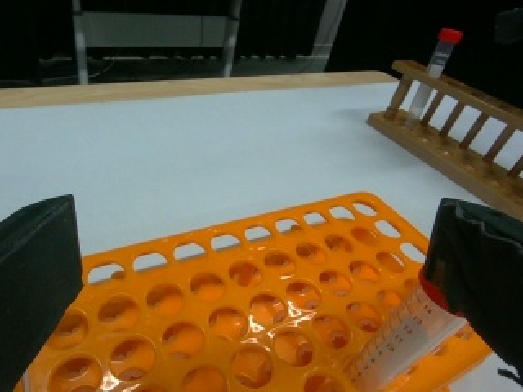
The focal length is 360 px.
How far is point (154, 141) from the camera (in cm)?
37.2
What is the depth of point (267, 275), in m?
0.19
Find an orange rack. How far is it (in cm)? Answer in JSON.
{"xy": [239, 306], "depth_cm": 17.4}
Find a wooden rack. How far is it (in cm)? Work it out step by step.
Location: (515, 196)
Edge pixels: (459, 183), (496, 99)
Size in the image = sqrt((496 - 459)^2 + (183 - 99)^2) = 92 px
Real size: about 9.1 cm
Distance from the camera = focal length * real size / size in the image = 360 * 9.1 / 92 = 35.6 cm
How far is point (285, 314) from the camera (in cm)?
17.6
